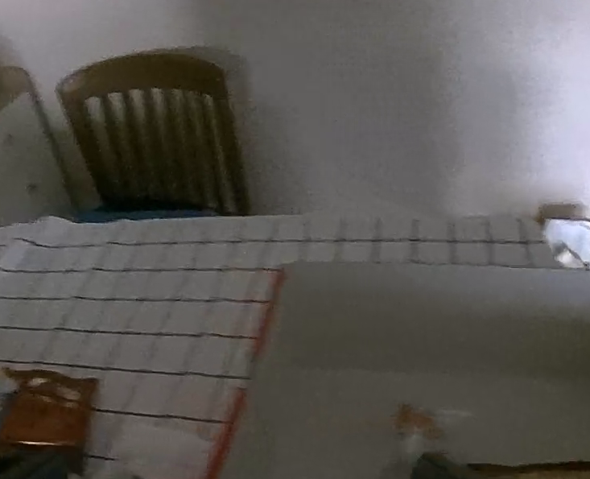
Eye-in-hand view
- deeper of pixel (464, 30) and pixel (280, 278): pixel (464, 30)
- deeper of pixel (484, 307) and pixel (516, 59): pixel (516, 59)
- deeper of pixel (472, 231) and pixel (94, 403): pixel (472, 231)
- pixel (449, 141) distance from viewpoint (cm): 124.9
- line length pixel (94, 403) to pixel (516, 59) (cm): 101.8
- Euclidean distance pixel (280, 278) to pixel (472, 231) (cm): 26.7
